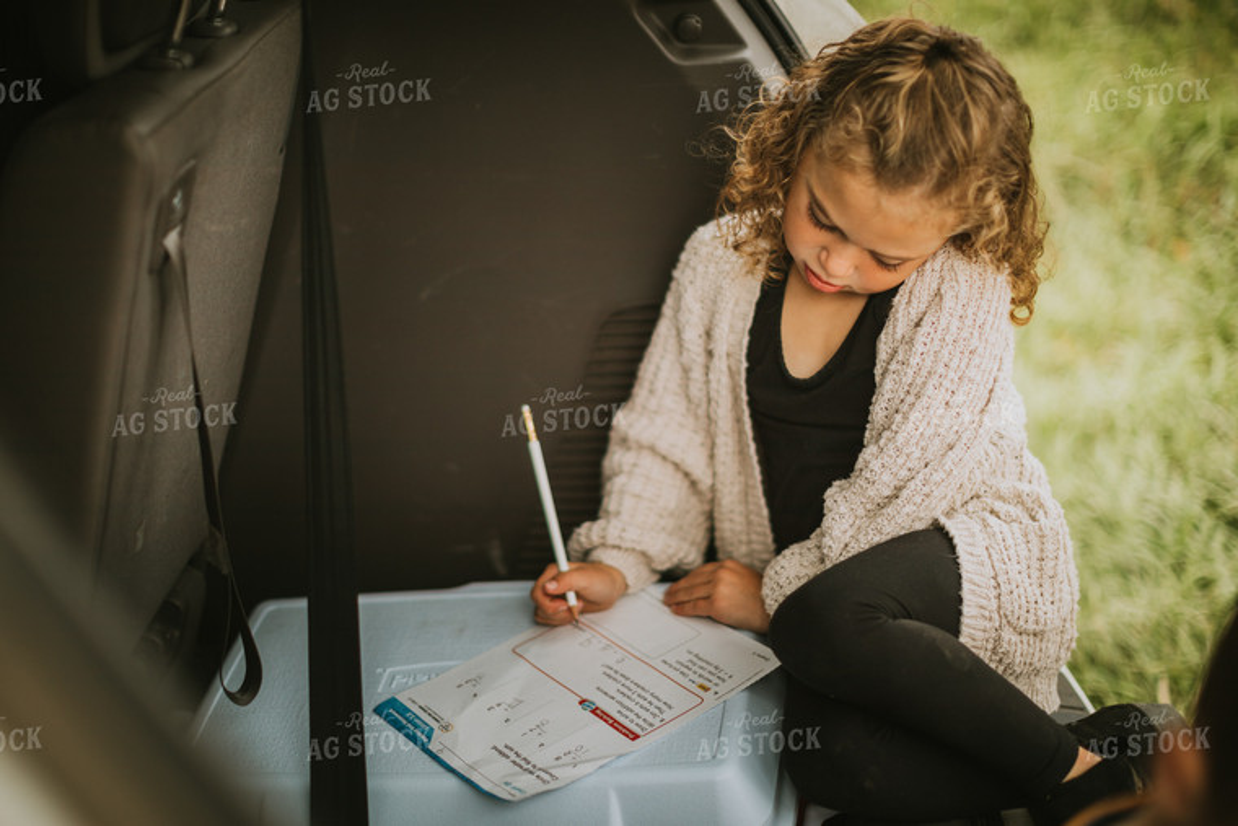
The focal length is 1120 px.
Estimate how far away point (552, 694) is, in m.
1.091
